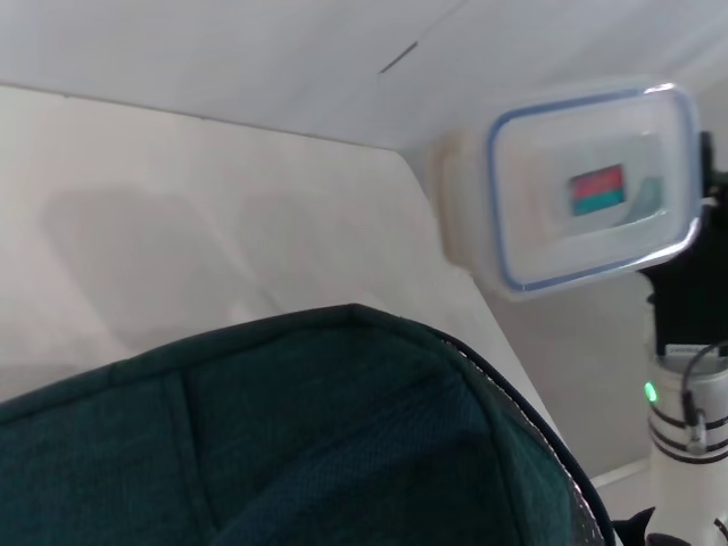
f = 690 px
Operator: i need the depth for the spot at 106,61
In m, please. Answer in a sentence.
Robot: The depth of the spot at 106,61 is 0.439 meters.
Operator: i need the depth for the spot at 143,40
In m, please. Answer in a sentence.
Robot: The depth of the spot at 143,40 is 0.438 meters.
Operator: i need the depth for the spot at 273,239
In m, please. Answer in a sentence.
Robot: The depth of the spot at 273,239 is 0.563 meters.
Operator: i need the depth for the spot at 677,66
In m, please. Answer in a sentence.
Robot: The depth of the spot at 677,66 is 1.115 meters.
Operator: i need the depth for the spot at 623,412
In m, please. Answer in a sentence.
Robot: The depth of the spot at 623,412 is 1.509 meters.
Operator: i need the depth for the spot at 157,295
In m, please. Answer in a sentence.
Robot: The depth of the spot at 157,295 is 0.433 meters.
